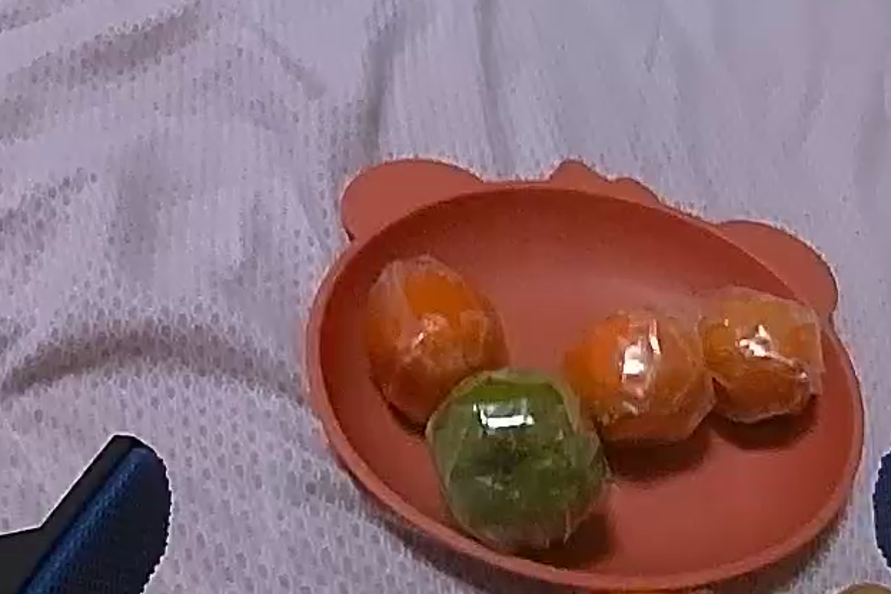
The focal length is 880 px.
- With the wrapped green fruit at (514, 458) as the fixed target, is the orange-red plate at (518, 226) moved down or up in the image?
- down
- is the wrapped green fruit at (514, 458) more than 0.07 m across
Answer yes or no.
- no
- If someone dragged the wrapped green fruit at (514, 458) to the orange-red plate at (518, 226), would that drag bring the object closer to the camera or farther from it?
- farther
